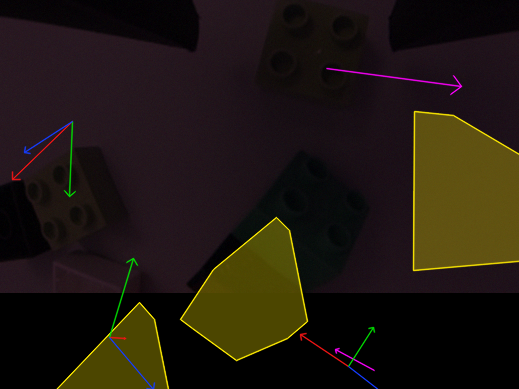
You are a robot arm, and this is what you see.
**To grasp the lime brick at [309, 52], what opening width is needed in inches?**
1.2 in

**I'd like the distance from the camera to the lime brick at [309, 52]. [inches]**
4.6 in

